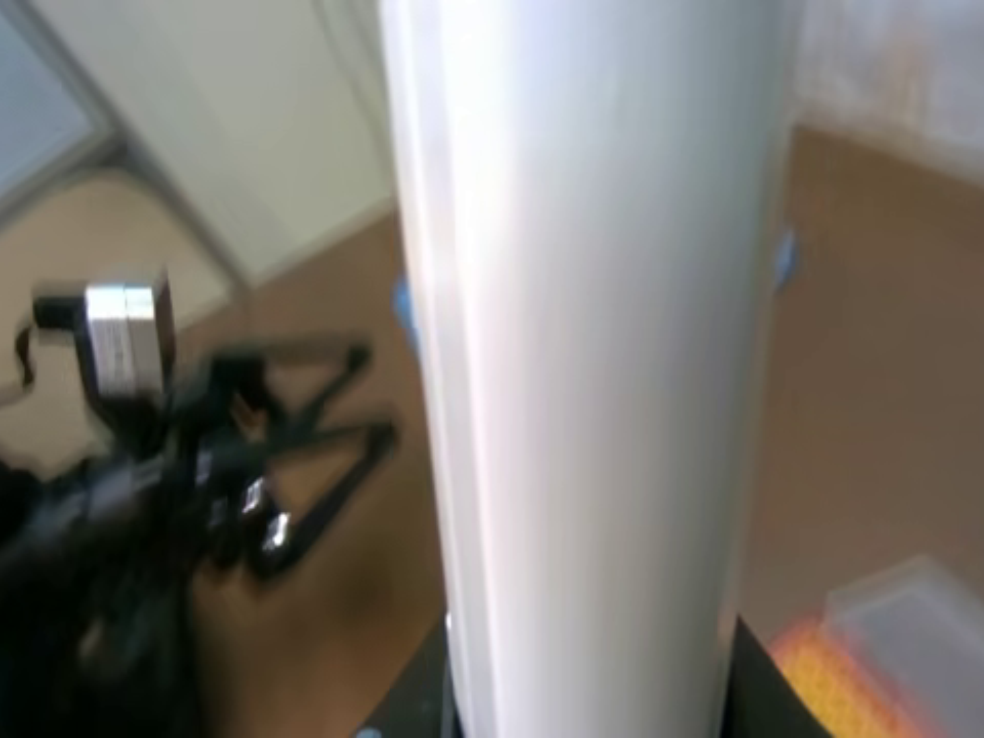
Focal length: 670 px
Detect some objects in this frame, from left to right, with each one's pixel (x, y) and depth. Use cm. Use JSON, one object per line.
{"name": "blue object", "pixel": [400, 294], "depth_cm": 74.0}
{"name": "orange object", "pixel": [845, 695], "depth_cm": 28.8}

